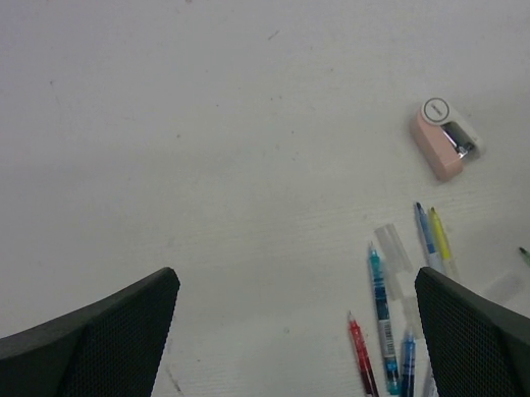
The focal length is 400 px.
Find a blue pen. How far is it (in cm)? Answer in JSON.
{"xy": [374, 261], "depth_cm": 32.9}
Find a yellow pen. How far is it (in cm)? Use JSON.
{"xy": [440, 235], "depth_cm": 33.1}
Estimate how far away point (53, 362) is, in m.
0.08
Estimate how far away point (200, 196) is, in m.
0.33
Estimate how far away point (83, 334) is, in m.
0.09
